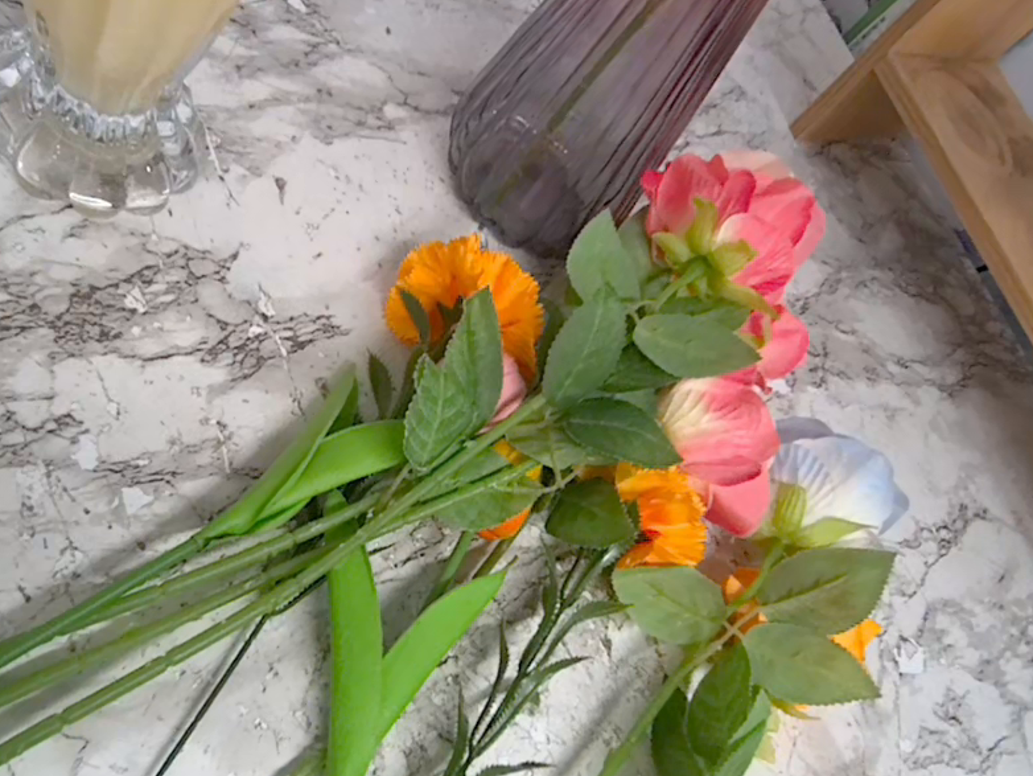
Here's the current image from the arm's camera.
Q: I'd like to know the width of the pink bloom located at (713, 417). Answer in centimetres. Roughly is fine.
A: 4 cm.
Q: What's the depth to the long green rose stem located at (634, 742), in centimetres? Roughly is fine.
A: 37 cm.
